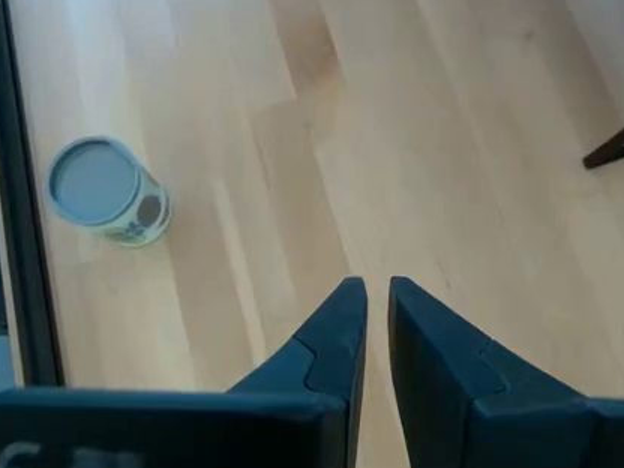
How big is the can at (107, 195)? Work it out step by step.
Real size ~ 9.7 cm
Edge pixels: (62, 150), (152, 240)
Size in the image = sqrt((152 - 62)**2 + (240 - 150)**2) = 127 px
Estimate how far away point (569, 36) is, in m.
0.470
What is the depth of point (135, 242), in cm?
39.8
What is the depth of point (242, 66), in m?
0.456
